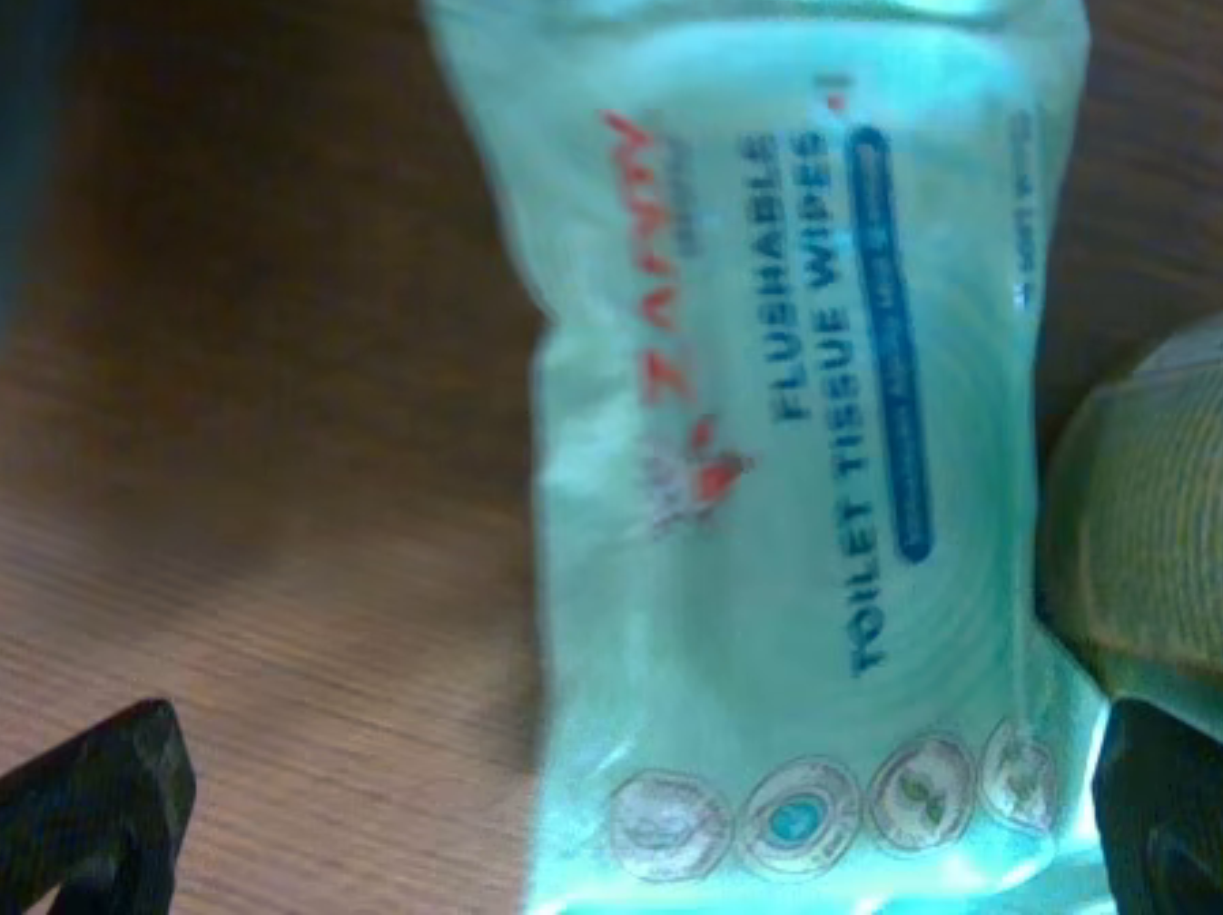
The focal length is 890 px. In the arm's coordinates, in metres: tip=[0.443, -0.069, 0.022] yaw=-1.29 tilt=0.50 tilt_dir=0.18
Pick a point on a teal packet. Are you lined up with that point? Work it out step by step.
Teal packet: pixel (772, 137)
Going straight down, the gripper lands at: (643, 742)
Offset right in the image: about 0.013 m
Offset up in the image: about 0.067 m
Image right, in the arm's axes = (cos(yaw), sin(yaw)) = (cos(-1.29), sin(-1.29)) = (0.277, -0.961)
Image up, in the arm's axes = (-sin(yaw), cos(yaw)) = (0.961, 0.277)
Move = offset right * image right + offset up * image up = 0.013 * (0.277, -0.961) + 0.067 * (0.961, 0.277) = (0.068, 0.006) m
Target = tip + move = (0.443, -0.069) + (0.068, 0.006) = (0.511, -0.063) m
Distance to move = sqrt(0.068^2 + 0.006^2) = 0.068 m
Lined up (within 0.02 m)? 0.068 >= 0.02, so no
